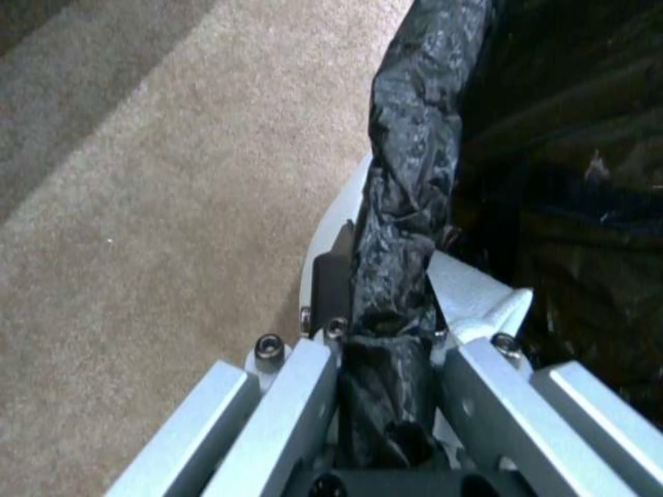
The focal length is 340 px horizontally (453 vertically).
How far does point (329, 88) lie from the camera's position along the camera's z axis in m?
0.499

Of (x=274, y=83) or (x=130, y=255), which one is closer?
(x=130, y=255)

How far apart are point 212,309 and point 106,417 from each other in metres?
0.123

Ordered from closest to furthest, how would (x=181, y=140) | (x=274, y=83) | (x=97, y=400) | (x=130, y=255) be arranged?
(x=97, y=400)
(x=130, y=255)
(x=181, y=140)
(x=274, y=83)

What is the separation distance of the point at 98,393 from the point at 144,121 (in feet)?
0.786

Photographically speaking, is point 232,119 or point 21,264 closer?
point 21,264

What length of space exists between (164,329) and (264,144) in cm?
21.0

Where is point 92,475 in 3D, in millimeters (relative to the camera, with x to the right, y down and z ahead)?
(-220, 158, 309)

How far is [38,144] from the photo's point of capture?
1.229 feet

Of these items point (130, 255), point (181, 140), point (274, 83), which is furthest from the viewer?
point (274, 83)

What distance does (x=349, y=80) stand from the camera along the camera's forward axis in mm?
513

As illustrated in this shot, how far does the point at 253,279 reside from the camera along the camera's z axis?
0.395m

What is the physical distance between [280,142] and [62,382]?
30.8 centimetres

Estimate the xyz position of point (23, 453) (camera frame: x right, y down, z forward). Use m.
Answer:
(-0.276, 0.139, 0.301)

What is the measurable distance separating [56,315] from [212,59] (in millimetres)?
298

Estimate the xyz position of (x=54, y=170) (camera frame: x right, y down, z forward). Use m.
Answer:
(-0.308, -0.065, 0.372)

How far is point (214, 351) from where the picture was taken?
363 mm

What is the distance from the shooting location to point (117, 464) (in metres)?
0.315

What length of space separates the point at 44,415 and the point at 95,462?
58 mm

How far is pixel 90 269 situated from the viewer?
0.354m

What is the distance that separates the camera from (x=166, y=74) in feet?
1.435

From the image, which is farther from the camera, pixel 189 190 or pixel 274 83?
pixel 274 83

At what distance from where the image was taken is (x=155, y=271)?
1.214 ft
